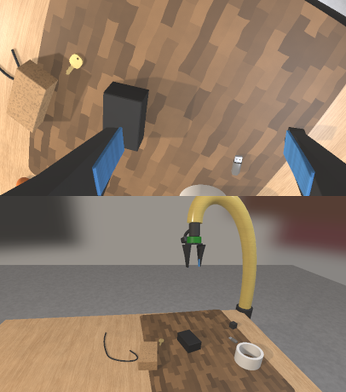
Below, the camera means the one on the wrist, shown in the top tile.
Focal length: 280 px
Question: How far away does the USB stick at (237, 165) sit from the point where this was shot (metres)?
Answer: 0.450 m.

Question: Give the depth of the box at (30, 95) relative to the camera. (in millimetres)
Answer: 427 mm or so.

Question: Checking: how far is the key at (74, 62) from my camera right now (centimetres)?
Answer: I'd estimate 42.4 cm.

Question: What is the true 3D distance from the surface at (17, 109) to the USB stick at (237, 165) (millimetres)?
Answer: 389 mm

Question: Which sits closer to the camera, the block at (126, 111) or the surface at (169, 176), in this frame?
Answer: The block at (126, 111) is the nearer one.

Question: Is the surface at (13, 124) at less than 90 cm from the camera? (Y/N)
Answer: Y.

